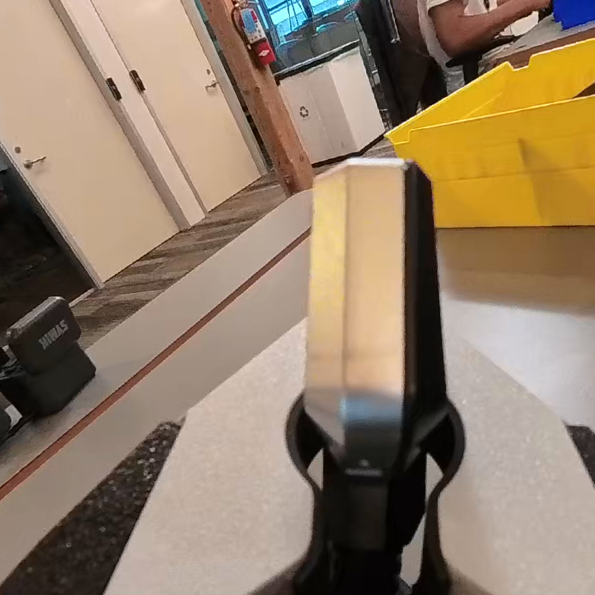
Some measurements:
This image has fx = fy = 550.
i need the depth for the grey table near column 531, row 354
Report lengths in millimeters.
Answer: 318 millimeters.
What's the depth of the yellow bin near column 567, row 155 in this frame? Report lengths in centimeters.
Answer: 40.6 centimeters.
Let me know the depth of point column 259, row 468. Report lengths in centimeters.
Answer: 8.4 centimeters.
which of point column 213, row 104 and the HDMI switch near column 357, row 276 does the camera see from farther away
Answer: Point column 213, row 104.
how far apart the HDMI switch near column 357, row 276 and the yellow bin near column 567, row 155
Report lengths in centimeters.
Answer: 39.9 centimeters.
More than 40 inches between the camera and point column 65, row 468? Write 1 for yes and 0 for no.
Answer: 0
